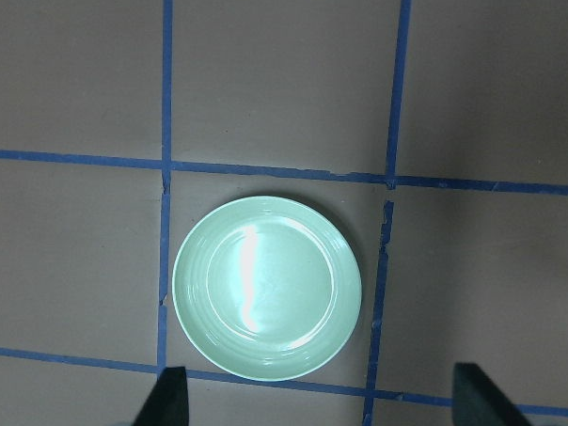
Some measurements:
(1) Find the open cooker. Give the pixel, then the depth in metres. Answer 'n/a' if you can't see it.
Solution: n/a
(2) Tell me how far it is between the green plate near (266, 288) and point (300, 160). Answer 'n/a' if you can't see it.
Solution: Approximately 0.146 metres.
